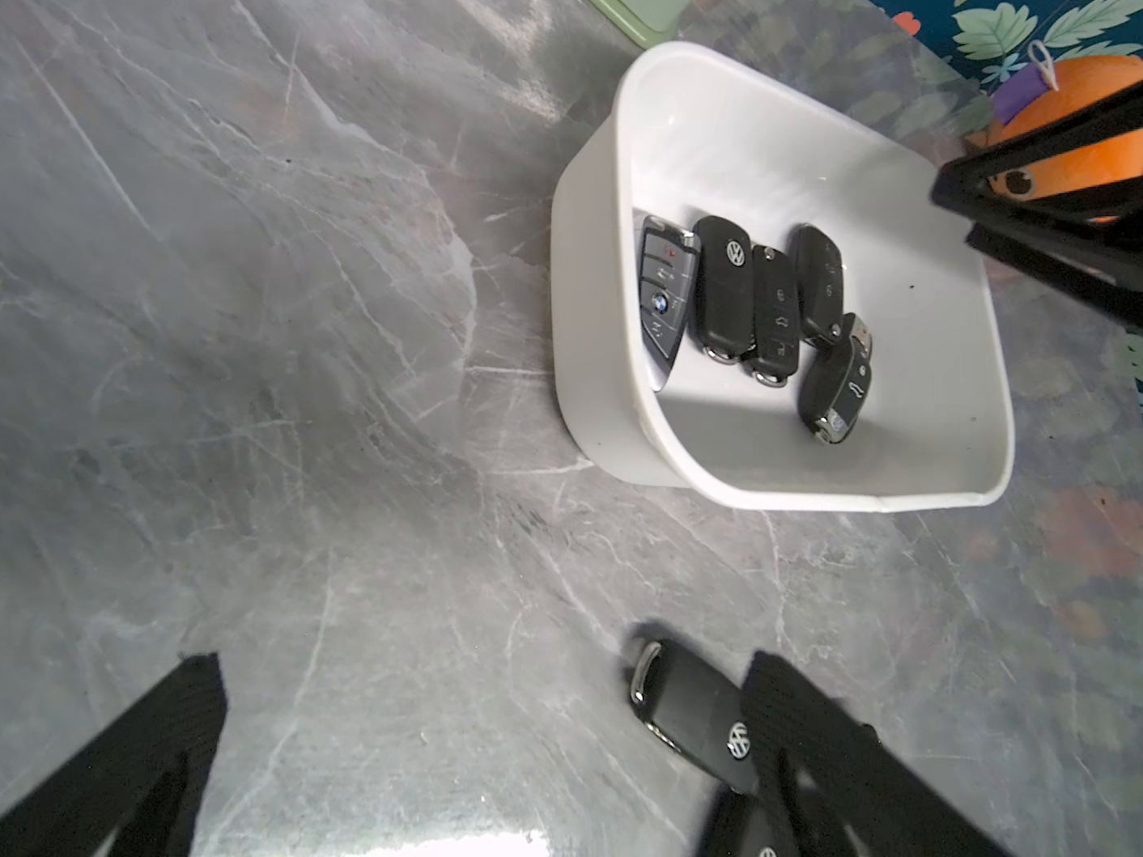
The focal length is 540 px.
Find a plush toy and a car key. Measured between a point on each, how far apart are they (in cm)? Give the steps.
Plush toy: at (1051, 90), depth ~ 39.7 cm
Car key: at (722, 299), depth ~ 25.8 cm
Gap across the image ~ 34.1 cm
Depth gap = 39.7 - 25.8 = 13.9 cm
Distance = sqrt(gap across the image**2 + depth gap**2) = sqrt(34.1**2 + 13.9**2) = 36.8 cm
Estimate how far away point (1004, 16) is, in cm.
46.8
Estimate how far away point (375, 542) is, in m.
0.18
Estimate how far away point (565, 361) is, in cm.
21.2
